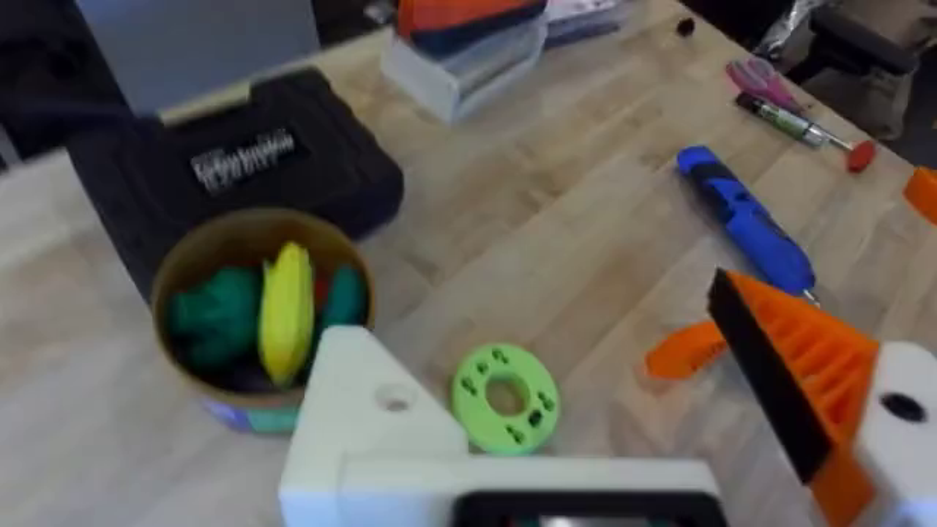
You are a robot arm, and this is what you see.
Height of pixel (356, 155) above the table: 6.2 cm
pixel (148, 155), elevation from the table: 6.4 cm
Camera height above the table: 41.9 cm
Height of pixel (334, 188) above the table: 6.3 cm
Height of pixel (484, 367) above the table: 1.6 cm
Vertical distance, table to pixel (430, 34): 8.5 cm
